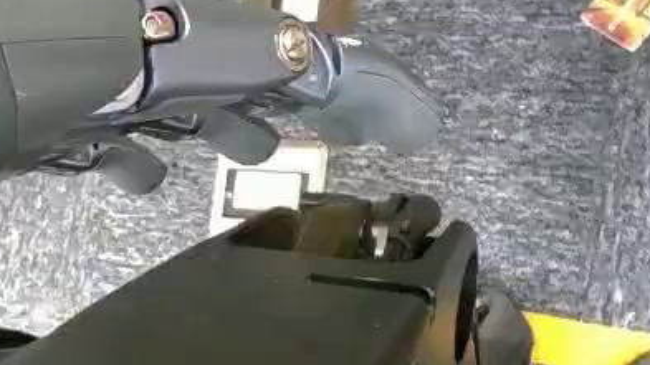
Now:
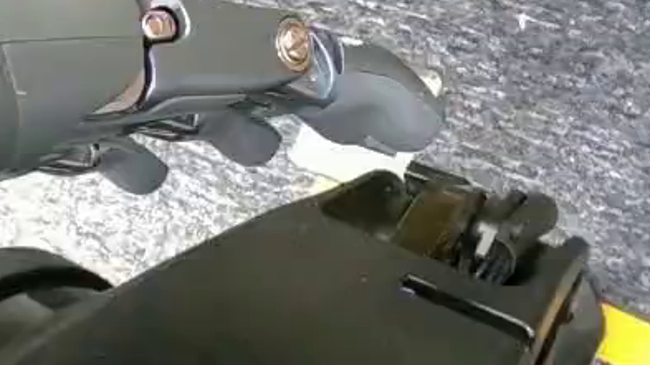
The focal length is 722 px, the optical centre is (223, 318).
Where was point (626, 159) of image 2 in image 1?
[506, 179]
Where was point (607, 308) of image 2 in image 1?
[529, 314]
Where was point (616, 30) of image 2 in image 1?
[465, 73]
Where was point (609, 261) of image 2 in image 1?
[518, 272]
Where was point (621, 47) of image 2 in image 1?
[474, 85]
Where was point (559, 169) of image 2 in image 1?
[452, 201]
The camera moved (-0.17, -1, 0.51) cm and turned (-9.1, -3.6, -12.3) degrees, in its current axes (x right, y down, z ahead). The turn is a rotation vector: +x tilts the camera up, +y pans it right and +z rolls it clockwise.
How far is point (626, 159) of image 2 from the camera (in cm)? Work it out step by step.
Match in image 1: (506, 179)
Lens distortion: small
With the camera's turn undone = (506, 179) rotated by (9.1, 3.6, 12.3) degrees = (609, 125)
Disparity in y = 125 - 159 = -34 px
Pixels from centre = 125 - 318 = -193 px
Depth = (focal length * move down - pixels from centre * move ahead) / disparity = (722 * (-1) - (-193) * 0.51) / (-34) = (-722 - (-98.43)) / (-34) = -623.57 / (-34) = 18.3 cm
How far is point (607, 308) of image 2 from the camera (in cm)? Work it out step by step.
Match in image 1: (529, 314)
Lens distortion: small
With the camera's turn undone = (529, 314) rotated by (9.1, 3.6, 12.3) degrees = (592, 270)
Disparity in y = 270 - 308 = -38 px
Pixels from centre = 270 - 318 = -48 px
Depth = (focal length * move down - pixels from centre * move ahead) / disparity = (722 * (-1) - (-48) * 0.51) / (-38) = (-722 - (-24.48)) / (-38) = -697.52 / (-38) = 18.4 cm
